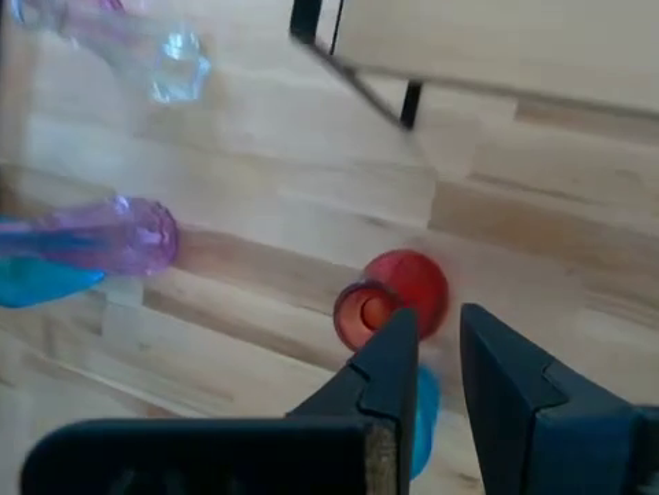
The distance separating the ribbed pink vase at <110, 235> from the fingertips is thirty-five centimetres.
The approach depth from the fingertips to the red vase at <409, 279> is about eighteen centimetres.
